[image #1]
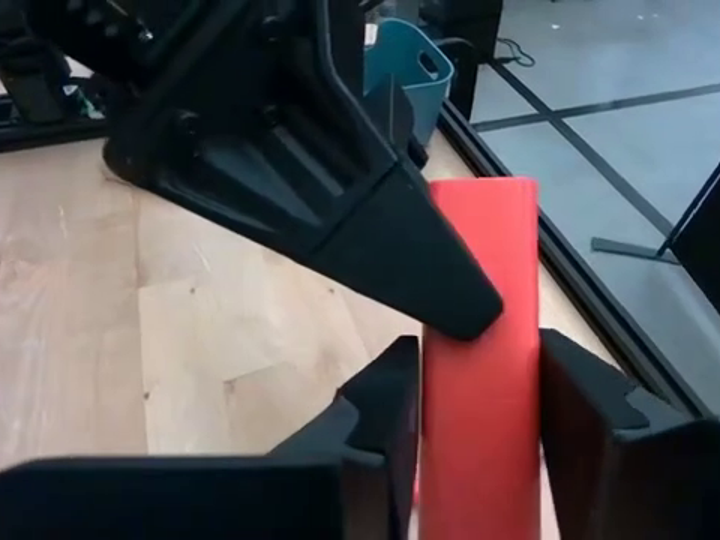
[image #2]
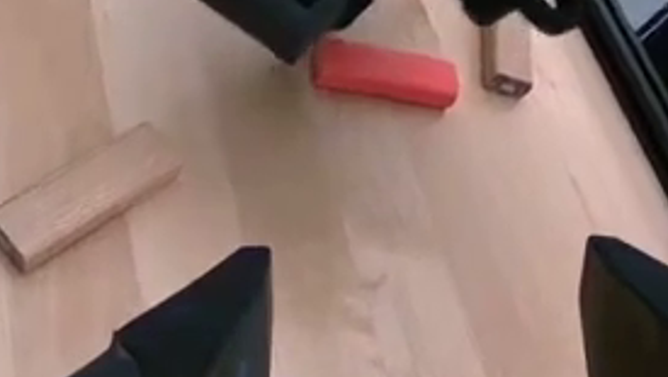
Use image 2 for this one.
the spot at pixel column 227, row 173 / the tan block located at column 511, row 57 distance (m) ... 0.18
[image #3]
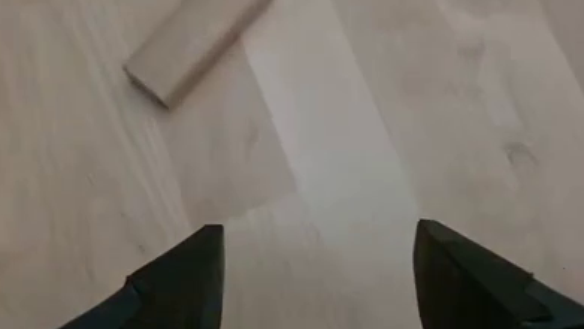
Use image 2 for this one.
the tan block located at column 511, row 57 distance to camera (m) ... 0.44
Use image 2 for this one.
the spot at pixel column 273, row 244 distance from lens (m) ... 0.34
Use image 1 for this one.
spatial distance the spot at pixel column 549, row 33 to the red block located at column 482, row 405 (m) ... 3.13
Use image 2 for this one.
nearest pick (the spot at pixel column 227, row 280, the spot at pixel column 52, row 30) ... spot at pixel column 227, row 280
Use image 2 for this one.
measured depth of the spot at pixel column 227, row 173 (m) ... 0.35
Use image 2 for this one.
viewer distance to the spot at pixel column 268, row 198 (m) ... 0.35
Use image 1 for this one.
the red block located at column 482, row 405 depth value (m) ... 0.10
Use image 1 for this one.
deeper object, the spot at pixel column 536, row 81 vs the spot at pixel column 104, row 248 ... spot at pixel column 536, row 81
